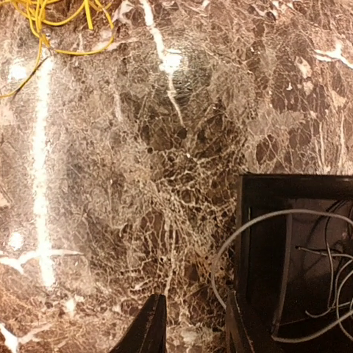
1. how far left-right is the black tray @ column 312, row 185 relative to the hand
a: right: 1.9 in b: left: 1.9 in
a
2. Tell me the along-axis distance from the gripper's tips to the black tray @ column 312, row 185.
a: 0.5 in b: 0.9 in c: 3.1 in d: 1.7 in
b
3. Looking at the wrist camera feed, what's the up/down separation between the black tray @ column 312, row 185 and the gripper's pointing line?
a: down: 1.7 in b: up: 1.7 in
b
